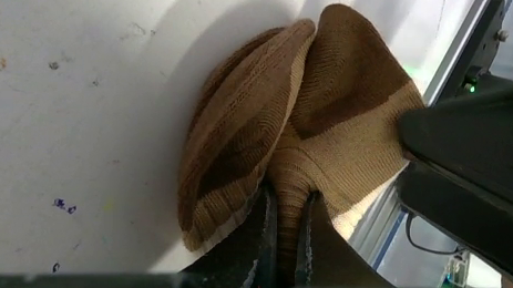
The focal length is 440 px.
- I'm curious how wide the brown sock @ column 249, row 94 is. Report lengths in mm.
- Maybe 25 mm.
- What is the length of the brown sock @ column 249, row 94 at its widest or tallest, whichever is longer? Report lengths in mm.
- It measures roughly 74 mm.
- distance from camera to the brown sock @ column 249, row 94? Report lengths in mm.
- Roughly 120 mm from the viewpoint.
